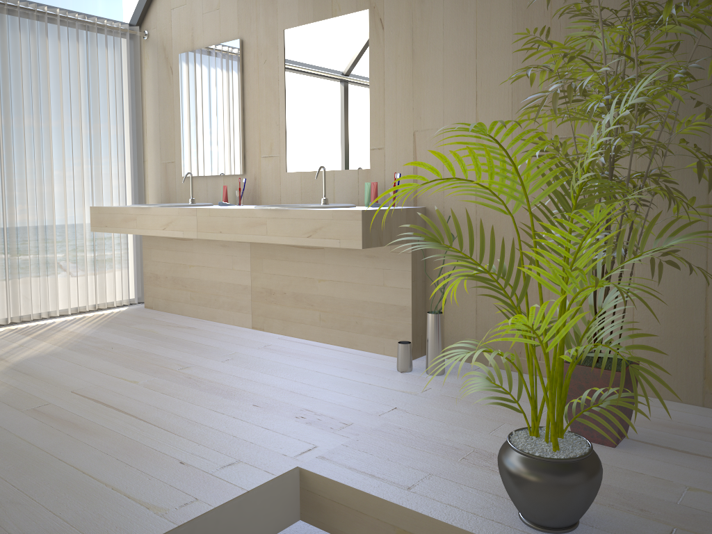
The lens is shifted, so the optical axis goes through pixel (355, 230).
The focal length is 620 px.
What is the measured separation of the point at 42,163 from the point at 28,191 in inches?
8.2

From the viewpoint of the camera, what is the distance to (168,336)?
146 inches

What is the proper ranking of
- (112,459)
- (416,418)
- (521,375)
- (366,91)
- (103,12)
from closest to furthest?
(521,375)
(112,459)
(416,418)
(366,91)
(103,12)

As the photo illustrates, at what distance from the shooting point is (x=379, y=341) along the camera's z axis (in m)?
3.24

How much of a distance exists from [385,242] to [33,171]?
2565 millimetres

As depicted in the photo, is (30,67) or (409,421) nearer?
(409,421)

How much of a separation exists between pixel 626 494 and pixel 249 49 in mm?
3250

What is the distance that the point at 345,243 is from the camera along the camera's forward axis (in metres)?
2.83

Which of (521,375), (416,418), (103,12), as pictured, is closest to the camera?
(521,375)

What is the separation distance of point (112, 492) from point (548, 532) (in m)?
1.20

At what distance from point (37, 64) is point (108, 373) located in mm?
2268

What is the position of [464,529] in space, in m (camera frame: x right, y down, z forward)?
(0.28, 0.76, 1.56)

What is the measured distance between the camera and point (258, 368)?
9.84 ft

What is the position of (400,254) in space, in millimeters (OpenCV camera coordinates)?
(224, 126, 3126)

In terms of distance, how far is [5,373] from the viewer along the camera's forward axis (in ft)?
9.75

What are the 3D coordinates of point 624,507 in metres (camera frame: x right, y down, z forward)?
(0.72, 0.75, 1.65)

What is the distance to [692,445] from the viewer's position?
2055mm

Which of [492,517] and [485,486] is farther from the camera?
[485,486]

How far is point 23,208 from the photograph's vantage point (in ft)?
13.1

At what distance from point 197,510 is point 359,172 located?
6.95ft

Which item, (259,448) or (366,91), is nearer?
(259,448)

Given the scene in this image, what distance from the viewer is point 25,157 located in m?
3.98

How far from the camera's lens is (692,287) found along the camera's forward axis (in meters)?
2.42
